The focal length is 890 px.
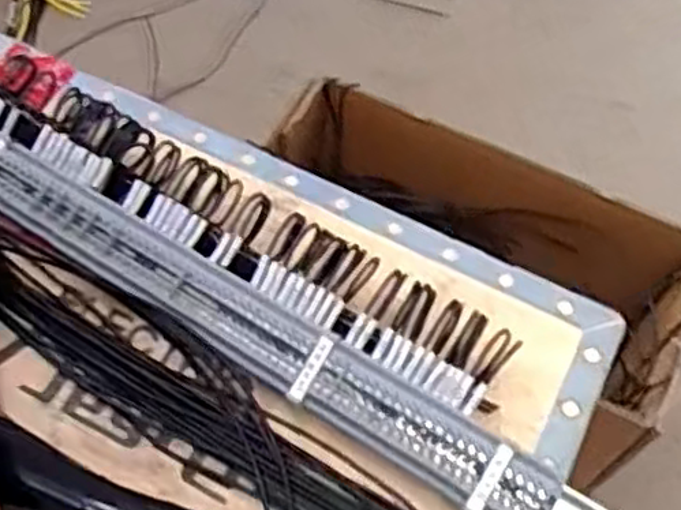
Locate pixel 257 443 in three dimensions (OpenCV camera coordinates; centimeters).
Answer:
(-4.8, 10.8, 50.9)

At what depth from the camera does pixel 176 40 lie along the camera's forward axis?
1.205m

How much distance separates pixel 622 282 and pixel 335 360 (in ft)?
1.462

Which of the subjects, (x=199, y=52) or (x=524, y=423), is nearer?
(x=524, y=423)

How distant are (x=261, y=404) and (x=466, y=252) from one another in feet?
0.569

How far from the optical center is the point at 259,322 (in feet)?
1.679

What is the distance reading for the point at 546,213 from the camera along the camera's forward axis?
0.860 metres

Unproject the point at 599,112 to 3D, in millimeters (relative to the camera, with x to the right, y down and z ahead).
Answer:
(338, -188, 1197)

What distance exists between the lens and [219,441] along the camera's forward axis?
0.509m

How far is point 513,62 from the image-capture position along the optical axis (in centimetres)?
122.3

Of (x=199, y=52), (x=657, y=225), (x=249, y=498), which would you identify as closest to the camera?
(x=249, y=498)

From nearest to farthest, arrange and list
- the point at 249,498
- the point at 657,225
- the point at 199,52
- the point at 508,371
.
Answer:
1. the point at 249,498
2. the point at 508,371
3. the point at 657,225
4. the point at 199,52

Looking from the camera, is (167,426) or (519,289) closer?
(167,426)

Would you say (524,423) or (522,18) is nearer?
(524,423)

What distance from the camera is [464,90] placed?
47.24 inches

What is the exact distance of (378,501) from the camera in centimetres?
51.2

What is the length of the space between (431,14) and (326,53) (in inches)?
6.61

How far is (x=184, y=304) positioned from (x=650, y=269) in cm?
49.6

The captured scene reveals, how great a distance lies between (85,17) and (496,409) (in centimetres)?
90.0

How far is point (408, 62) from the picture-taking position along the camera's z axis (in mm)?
1212

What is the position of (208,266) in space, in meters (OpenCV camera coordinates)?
(-0.078, 0.007, 0.523)

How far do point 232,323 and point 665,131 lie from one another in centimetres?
85.4

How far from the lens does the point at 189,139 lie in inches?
24.80
